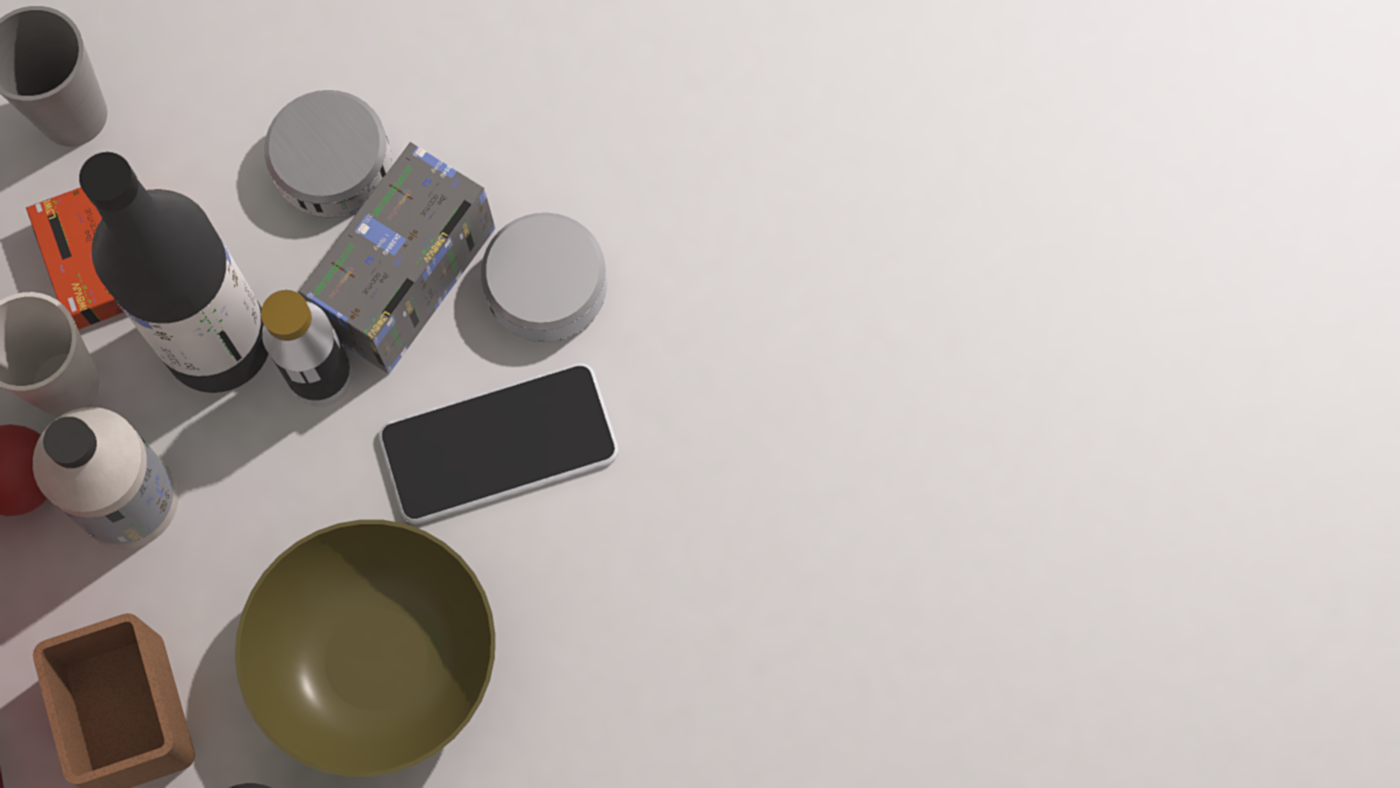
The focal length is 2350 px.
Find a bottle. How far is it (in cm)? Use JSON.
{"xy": [305, 349], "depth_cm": 151.0}
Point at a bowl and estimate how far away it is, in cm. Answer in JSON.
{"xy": [365, 648], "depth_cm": 155.8}
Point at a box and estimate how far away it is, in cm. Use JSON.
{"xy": [400, 256], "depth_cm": 155.9}
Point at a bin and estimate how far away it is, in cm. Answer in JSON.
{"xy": [113, 704], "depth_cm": 155.1}
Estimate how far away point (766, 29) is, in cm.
168.8
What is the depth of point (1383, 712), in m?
1.540
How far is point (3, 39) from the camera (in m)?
1.596
